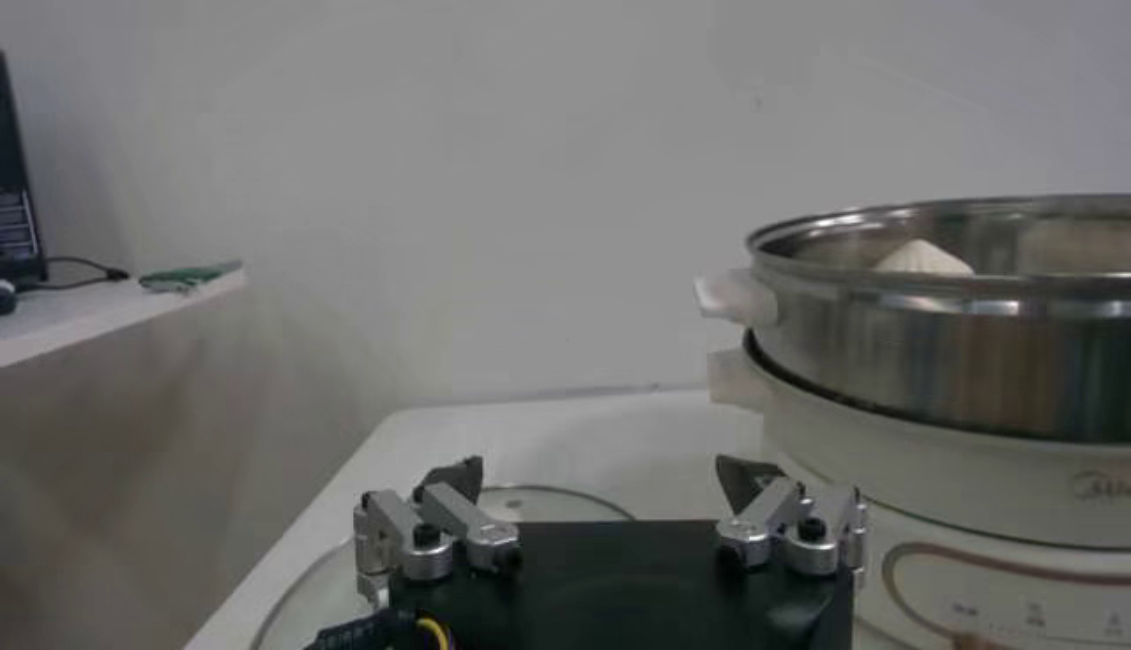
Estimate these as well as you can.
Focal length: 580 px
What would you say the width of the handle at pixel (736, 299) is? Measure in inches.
That'd be about 1.9 in.
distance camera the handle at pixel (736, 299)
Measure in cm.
The camera is 34.7 cm from the handle at pixel (736, 299).
